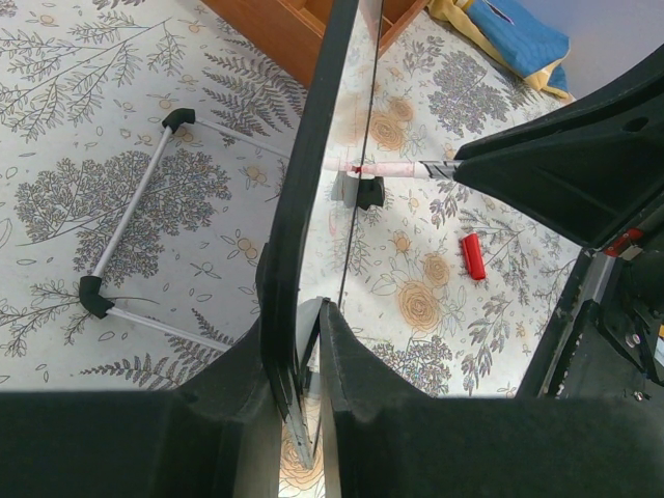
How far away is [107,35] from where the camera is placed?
12.41 inches

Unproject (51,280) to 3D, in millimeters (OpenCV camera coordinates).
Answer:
(-153, 17, 233)

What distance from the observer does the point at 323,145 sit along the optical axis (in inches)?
3.29

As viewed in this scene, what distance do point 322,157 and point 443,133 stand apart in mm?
409

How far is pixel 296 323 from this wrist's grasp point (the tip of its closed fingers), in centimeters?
6.2

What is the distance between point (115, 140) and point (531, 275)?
1.239 feet

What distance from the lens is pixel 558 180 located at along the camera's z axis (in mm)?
224

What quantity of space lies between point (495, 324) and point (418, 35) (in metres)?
0.341

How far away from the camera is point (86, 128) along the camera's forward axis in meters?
0.278

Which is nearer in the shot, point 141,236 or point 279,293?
point 279,293

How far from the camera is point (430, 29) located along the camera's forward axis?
538 mm

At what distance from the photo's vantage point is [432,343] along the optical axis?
0.342 metres

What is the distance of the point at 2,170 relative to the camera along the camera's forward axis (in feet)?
0.797

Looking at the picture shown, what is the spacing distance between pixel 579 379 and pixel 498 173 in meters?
0.264

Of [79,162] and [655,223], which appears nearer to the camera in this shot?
[655,223]

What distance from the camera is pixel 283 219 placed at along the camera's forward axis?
81 mm

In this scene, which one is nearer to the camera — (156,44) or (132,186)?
(132,186)

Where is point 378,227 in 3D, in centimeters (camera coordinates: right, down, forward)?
(3.7, -1.7, 36.5)

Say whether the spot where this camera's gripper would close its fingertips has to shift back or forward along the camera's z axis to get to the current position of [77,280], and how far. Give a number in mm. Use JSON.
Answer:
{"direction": "forward", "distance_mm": 90}

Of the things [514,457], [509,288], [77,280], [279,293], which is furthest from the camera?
[509,288]

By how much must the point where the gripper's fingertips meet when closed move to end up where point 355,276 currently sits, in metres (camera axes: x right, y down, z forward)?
(0.027, 0.000, 0.184)

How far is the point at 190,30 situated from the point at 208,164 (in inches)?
5.06

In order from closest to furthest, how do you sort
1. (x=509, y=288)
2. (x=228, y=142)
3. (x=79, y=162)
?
(x=79, y=162)
(x=228, y=142)
(x=509, y=288)

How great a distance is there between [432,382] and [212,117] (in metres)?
0.254

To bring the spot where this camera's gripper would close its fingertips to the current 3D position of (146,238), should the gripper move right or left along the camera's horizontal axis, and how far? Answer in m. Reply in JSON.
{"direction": "left", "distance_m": 0.104}

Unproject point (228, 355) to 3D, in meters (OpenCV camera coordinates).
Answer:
(-0.022, 0.023, 0.095)

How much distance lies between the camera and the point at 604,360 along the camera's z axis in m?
0.428
